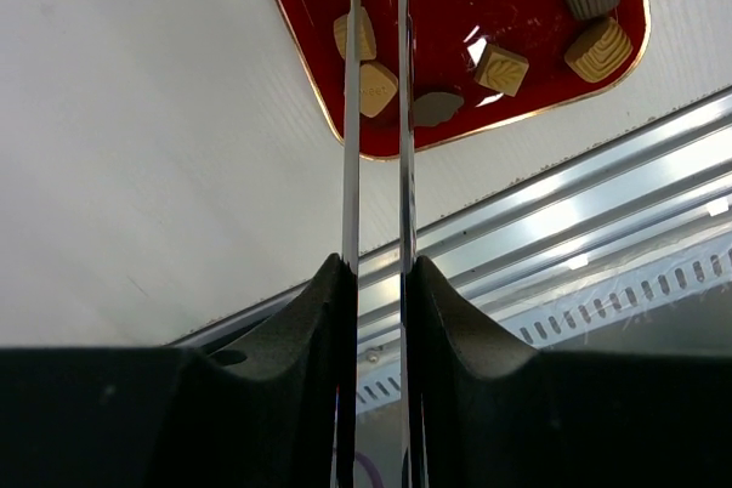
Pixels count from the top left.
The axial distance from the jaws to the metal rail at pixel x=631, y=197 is 11.0 centimetres.
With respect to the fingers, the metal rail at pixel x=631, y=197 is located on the right.
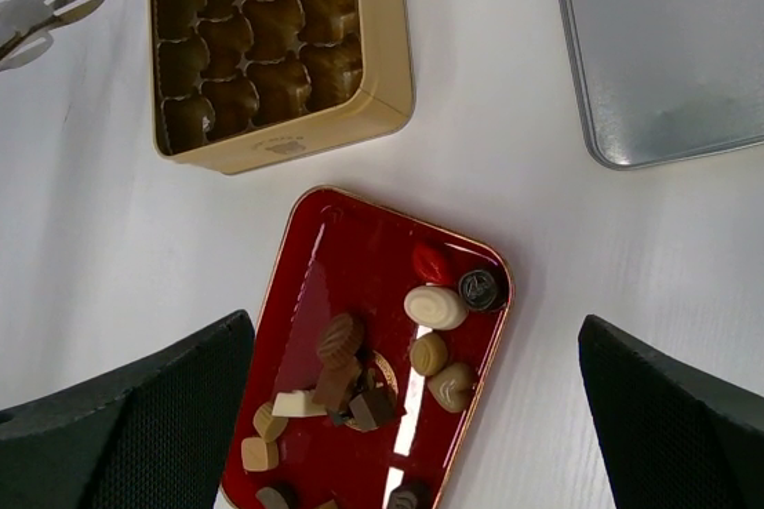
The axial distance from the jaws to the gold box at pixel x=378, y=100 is 19.1 centimetres.
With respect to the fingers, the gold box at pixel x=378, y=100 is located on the left.
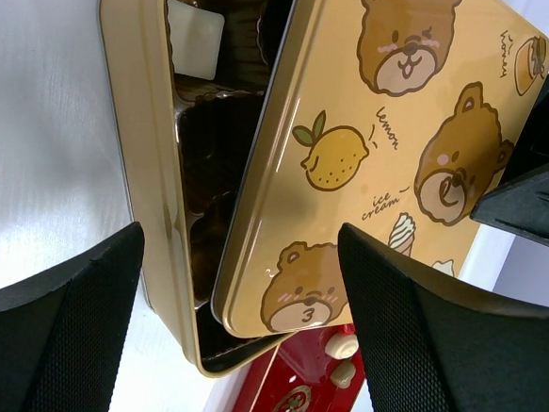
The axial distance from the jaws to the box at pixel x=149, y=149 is 1.9 centimetres.
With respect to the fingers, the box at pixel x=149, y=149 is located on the left.
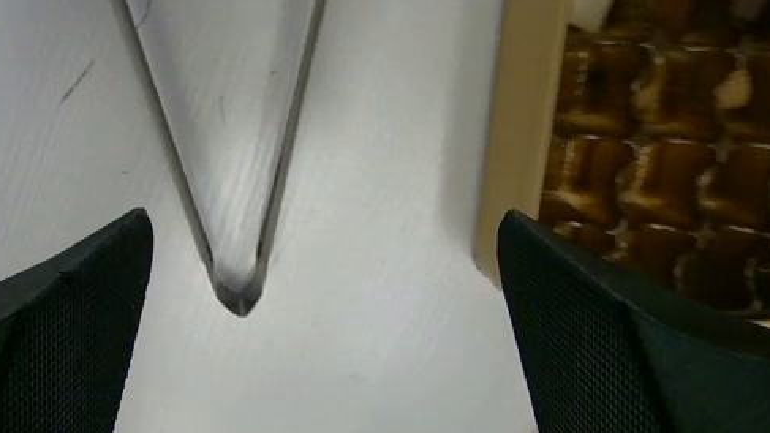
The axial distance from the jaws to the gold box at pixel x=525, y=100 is 11.2 centimetres.
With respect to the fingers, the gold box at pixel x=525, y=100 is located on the right.
